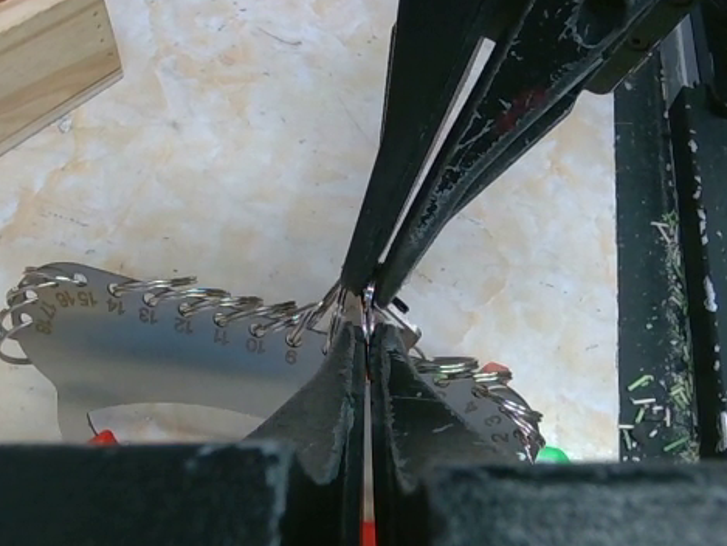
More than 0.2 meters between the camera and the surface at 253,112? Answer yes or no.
Yes
